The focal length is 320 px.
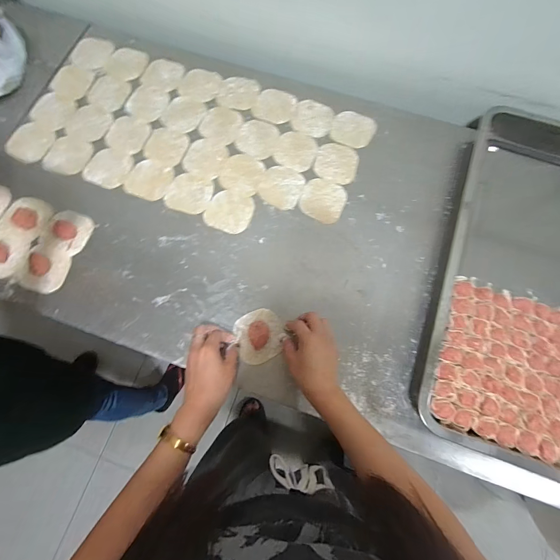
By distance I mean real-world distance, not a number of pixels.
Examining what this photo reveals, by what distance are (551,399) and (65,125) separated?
3.121ft

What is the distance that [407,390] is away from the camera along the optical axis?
1.625 ft

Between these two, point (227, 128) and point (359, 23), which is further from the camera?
point (359, 23)

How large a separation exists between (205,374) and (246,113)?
0.507 meters

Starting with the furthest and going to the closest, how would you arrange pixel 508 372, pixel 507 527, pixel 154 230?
1. pixel 507 527
2. pixel 154 230
3. pixel 508 372

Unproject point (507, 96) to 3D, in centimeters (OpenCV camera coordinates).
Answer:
(45.5, -36.6, 63.8)

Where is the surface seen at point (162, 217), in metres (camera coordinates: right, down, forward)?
(-0.210, -0.112, 0.573)

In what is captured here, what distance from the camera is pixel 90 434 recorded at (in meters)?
1.313

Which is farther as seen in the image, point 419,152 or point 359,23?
point 359,23

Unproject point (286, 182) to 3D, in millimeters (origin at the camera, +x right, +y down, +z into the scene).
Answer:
(11, -181, 594)

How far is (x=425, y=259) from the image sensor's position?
1.819 ft

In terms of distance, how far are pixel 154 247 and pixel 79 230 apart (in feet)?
0.445

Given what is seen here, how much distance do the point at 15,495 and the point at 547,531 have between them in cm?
165.6

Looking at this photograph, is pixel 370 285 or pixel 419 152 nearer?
pixel 370 285

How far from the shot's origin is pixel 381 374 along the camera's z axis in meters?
0.502

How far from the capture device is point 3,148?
60.6 cm

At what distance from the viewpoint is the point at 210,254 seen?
21.82 inches

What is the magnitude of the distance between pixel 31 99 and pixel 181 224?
1.379ft

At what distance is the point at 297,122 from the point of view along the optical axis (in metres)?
0.630

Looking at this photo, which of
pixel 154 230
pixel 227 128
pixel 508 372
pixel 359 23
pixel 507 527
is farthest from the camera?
pixel 507 527

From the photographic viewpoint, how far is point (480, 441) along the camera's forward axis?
0.450m

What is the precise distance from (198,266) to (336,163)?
32.2 centimetres

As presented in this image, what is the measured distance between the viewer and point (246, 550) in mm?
196
